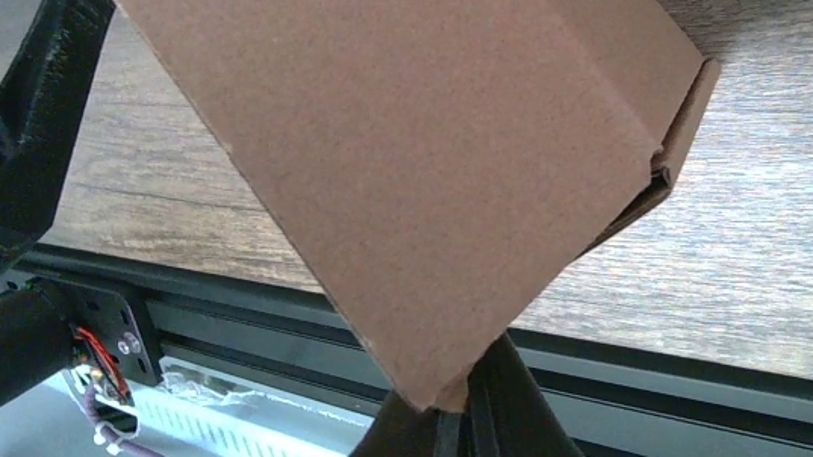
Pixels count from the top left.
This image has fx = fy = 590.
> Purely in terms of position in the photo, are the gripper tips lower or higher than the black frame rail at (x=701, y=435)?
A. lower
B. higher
B.
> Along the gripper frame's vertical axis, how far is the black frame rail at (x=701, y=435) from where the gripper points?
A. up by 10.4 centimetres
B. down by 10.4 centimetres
B.
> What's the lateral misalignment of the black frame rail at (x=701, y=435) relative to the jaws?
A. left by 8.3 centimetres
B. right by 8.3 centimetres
B.
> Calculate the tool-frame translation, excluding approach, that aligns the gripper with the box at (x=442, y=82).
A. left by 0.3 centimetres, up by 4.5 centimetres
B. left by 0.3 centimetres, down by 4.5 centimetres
A.
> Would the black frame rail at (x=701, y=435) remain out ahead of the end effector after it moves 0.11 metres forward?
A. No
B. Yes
A.
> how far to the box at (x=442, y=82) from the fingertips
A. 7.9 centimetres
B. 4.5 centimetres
B.
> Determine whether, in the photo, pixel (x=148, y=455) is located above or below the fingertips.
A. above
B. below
B.
